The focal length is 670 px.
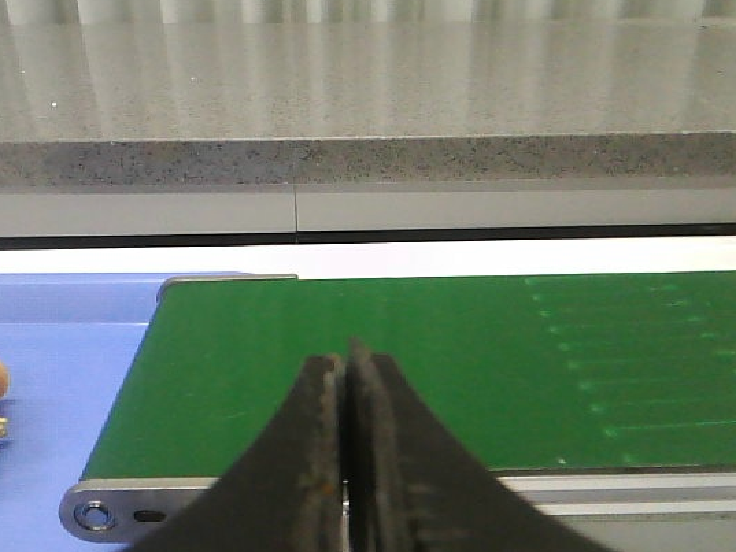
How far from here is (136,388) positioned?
30.6cm

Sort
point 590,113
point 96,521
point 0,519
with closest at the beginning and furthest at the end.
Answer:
1. point 96,521
2. point 0,519
3. point 590,113

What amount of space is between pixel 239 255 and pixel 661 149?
35.5 cm

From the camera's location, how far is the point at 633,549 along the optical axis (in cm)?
28.9

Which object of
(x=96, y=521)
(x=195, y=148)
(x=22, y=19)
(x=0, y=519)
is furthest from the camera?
(x=22, y=19)

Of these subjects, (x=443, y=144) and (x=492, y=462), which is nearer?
(x=492, y=462)

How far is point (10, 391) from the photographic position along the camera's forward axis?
40.5 cm

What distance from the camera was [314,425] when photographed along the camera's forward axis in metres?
0.094

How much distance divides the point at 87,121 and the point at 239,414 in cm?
39.1

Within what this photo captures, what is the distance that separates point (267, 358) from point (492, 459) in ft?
0.384

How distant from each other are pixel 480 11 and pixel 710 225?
1.785 feet

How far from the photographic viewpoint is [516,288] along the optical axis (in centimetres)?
38.1

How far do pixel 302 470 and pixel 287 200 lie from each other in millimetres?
501

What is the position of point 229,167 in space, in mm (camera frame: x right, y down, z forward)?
(-113, -89, 544)

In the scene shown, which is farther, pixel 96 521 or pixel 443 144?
pixel 443 144

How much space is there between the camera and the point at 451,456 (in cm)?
8.4

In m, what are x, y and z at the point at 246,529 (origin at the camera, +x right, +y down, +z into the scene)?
(-0.012, 0.024, 0.066)

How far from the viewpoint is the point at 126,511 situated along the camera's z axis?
25.6 centimetres

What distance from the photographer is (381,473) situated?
3.33 inches

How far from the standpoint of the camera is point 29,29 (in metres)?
0.974

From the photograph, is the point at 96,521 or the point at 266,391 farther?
the point at 266,391

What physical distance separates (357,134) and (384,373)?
450 millimetres

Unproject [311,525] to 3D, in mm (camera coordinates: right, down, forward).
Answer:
(-6, 25, 69)
